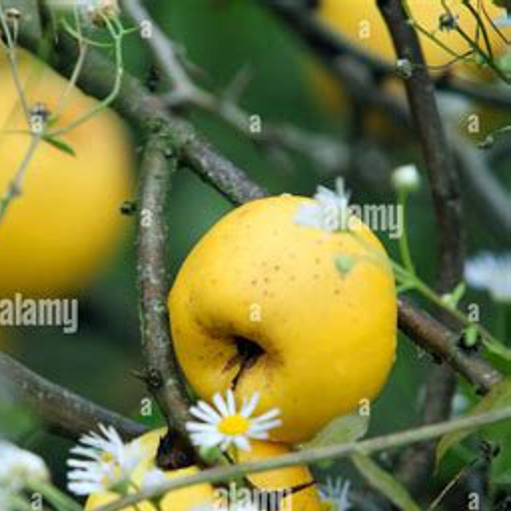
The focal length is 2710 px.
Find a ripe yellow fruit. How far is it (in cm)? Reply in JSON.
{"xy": [286, 314], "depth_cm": 51.4}
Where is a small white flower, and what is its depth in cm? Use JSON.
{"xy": [230, 422], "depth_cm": 50.9}
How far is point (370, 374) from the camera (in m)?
0.52
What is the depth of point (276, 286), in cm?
51.4
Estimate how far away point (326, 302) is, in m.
0.52
